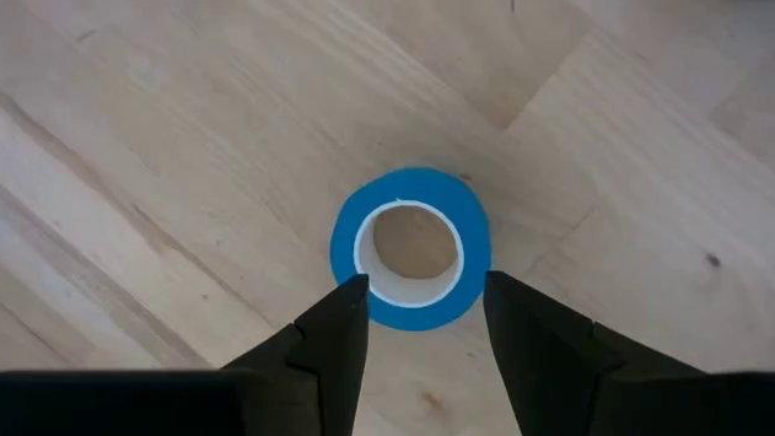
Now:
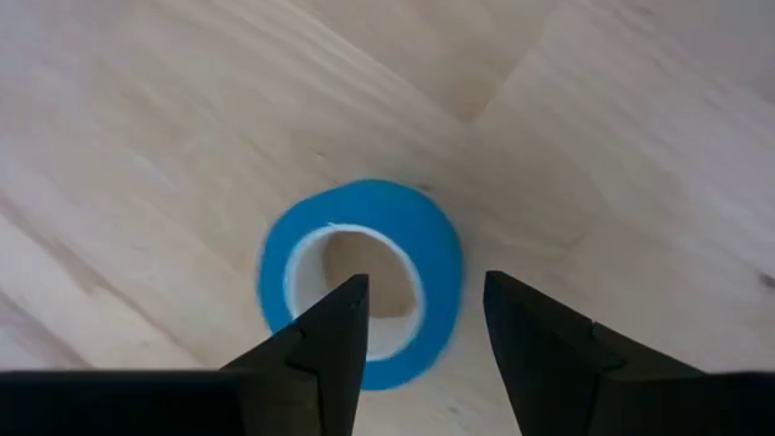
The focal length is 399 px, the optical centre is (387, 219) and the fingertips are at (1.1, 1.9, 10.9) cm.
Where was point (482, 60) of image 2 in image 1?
[515, 81]
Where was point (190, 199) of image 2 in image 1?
[262, 175]
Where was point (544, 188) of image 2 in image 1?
[557, 183]
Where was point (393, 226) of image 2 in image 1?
[442, 204]
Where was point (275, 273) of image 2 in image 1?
[348, 236]
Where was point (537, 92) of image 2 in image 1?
[556, 109]
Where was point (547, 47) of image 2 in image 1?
[565, 74]
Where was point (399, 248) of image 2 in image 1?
[448, 220]
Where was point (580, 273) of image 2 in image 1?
[578, 248]
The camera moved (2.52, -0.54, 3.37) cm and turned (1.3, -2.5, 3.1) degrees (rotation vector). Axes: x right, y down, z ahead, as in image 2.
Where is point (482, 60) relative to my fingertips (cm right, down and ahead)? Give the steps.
Same point in image 1: (515, 81)
Lens distortion: small
Without the rotation = (515, 81) rotated by (-1.3, 2.5, -3.1) degrees = (526, 82)
Disparity in x = 526 - 482 = 44 px
Pixels from centre = 526 - 387 = 139 px
Depth = (focal length * move right - pixels from centre * move ahead) / disparity = (399 * 2.52 - 139 * 3.37) / 44 = (1005.48 - 468.43) / 44 = 537.05 / 44 = 12.2 cm
Right of the camera = (x - centre x) * depth / focal length = (482 - 387) * 12.2 / 399 = 2.9 cm
Down from the camera = (y - centre y) * depth / focal length = (60 - 219) * 12.2 / 399 = -4.9 cm
From the fingertips = (right, down, depth) - fingertips = (2.9, -4.9, 12.2) - (1.1, 1.9, 10.9) = (1.8, -6.8, 1.3) cm
Is that point where the fingertips would close? no
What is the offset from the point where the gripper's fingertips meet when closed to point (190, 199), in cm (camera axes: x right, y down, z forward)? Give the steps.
Same point in image 1: (262, 175)
Lens distortion: small
Without the rotation = (262, 175) rotated by (-1.3, 2.5, -3.1) degrees = (279, 191)
Disparity in x = 279 - 190 = 89 px
Pixels from centre = 279 - 387 = -108 px
Depth = (focal length * move right - pixels from centre * move ahead) / disparity = (399 * 2.52 - (-108) * 3.37) / 89 = (1005.48 - (-363.96)) / 89 = 1369.44 / 89 = 15.4 cm
Right of the camera = (x - centre x) * depth / focal length = (190 - 387) * 15.4 / 399 = -7.6 cm
Down from the camera = (y - centre y) * depth / focal length = (199 - 219) * 15.4 / 399 = -0.8 cm
From the fingertips = (right, down, depth) - fingertips = (-7.6, -0.8, 15.4) - (1.1, 1.9, 10.9) = (-8.7, -2.7, 4.5) cm
Is that point where the fingertips would close? no
